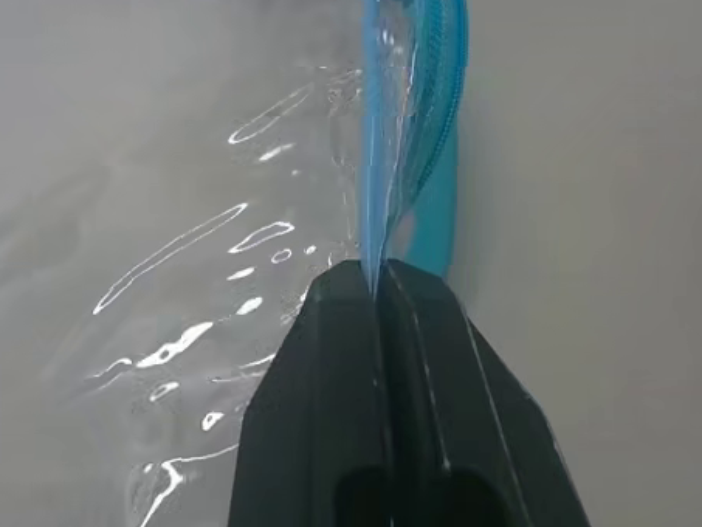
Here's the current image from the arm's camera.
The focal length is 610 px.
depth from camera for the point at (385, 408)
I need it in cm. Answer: It's about 6.4cm away.
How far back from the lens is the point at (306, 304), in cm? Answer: Somewhere near 7.8cm.
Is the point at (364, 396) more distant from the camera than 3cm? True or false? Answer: True
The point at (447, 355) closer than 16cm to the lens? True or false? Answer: True
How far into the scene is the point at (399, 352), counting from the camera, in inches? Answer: 2.8in from the camera.
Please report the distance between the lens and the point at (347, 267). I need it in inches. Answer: 3.4in or so.
